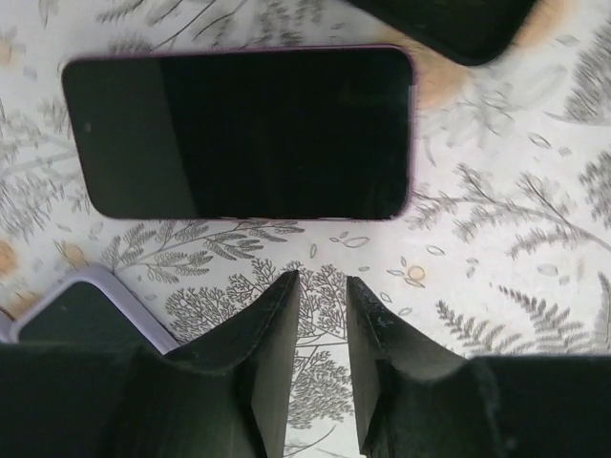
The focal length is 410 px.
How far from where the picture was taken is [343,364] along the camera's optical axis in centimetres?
21.5

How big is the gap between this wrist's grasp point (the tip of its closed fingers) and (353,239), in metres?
0.05

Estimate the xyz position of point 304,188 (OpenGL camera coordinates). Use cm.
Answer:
(0.0, 1.8, -17.9)

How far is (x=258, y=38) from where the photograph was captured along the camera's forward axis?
16.7 cm

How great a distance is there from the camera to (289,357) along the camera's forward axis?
0.13 m

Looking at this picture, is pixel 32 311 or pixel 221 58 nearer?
pixel 221 58

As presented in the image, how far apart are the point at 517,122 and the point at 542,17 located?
1.50 inches

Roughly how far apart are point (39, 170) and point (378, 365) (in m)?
0.20

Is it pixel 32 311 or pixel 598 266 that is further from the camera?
pixel 32 311

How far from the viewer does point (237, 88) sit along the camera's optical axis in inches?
6.59

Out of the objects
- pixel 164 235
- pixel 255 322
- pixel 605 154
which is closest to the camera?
pixel 255 322

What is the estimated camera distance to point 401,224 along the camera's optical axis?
0.603 ft

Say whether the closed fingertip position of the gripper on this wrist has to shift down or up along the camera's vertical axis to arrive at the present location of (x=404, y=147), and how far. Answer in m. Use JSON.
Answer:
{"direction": "up", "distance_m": 0.054}

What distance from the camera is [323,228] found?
190 mm

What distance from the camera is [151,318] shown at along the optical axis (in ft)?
0.72

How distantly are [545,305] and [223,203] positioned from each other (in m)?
0.16

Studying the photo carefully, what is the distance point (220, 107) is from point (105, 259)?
0.342 ft

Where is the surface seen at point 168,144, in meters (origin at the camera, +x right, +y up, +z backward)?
(-0.059, 0.036, -0.180)

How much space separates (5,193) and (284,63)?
0.520 feet

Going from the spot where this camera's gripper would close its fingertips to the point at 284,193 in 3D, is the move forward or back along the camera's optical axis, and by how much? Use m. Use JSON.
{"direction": "forward", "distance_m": 0.032}

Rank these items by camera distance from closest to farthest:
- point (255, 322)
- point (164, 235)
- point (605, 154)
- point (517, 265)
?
point (255, 322), point (605, 154), point (517, 265), point (164, 235)

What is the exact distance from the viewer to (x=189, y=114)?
0.572 feet

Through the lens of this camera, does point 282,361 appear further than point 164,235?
No

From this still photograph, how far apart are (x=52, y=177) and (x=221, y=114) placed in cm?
9.6

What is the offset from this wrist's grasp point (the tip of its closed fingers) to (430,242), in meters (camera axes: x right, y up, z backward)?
(0.053, 0.014, -0.035)

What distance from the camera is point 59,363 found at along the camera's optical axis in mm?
35

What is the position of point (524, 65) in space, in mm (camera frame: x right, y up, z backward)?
(84, 63, -154)
